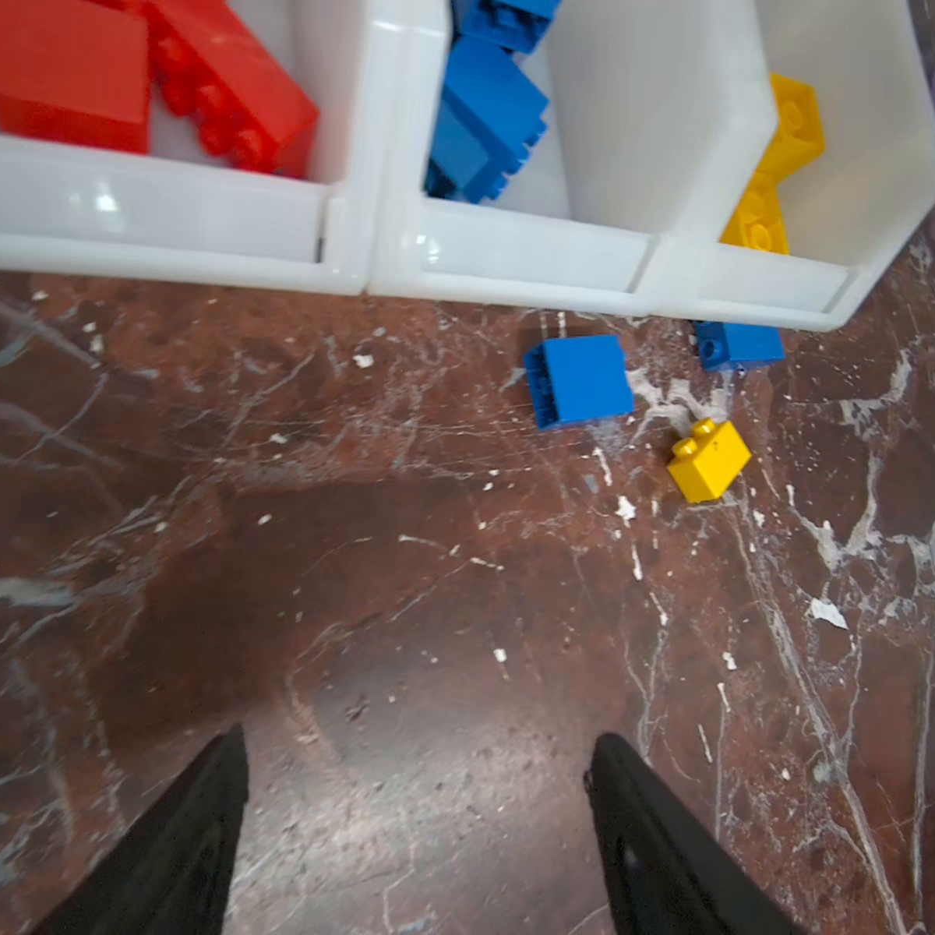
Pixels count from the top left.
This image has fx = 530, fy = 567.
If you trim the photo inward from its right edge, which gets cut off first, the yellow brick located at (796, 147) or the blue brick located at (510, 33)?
The yellow brick.
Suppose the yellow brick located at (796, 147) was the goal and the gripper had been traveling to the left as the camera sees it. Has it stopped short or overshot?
Overshot.
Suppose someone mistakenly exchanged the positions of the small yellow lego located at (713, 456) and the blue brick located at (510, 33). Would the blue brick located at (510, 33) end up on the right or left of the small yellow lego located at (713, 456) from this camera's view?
Right.
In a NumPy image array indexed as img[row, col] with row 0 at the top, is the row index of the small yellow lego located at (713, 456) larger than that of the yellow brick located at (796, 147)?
Yes.
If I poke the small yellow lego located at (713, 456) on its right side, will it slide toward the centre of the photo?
Yes.
